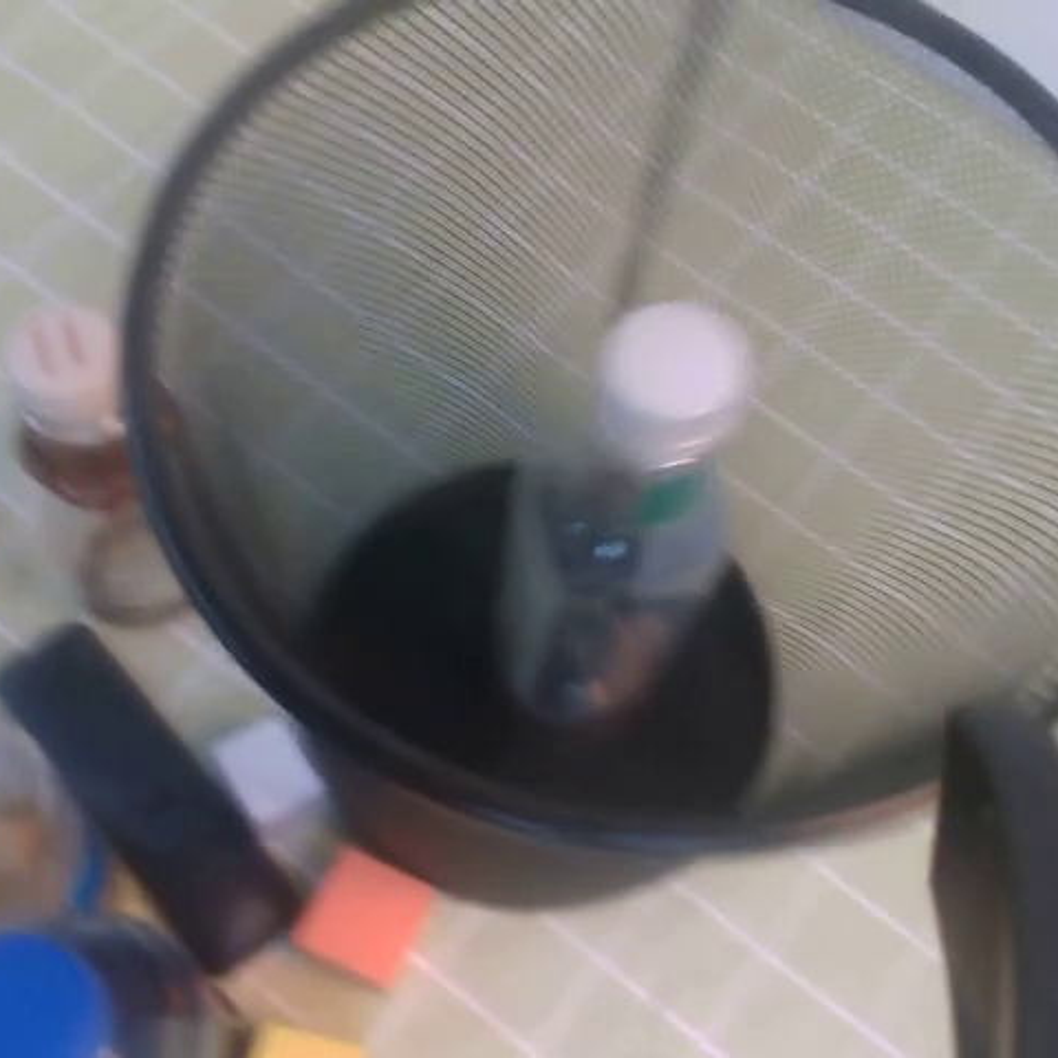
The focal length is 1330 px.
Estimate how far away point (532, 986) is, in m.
0.50
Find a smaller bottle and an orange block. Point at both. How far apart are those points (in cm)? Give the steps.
Smaller bottle: at (65, 351), depth ≈ 40.8 cm
Orange block: at (362, 920), depth ≈ 46.3 cm
Difference across the image ≈ 20.5 cm
Depth difference = 46.3 - 40.8 = 5.5 cm
Total distance = √(difference across the image² + depth difference²) = √(20.5² + 5.5²) = 21.2 cm
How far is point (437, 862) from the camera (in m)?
0.44
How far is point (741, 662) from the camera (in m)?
0.52
